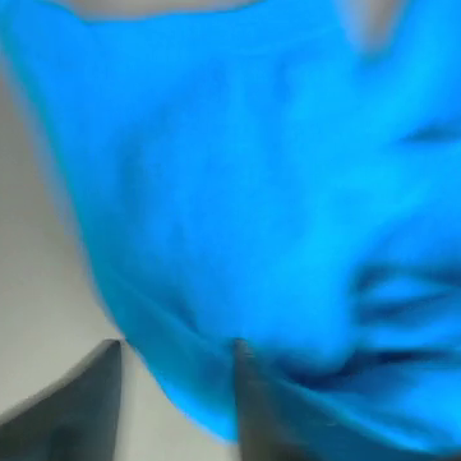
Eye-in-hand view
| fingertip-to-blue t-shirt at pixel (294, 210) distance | 10.1 cm |
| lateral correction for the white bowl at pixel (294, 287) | No white bowl visible |
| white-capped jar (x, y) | Not in view |
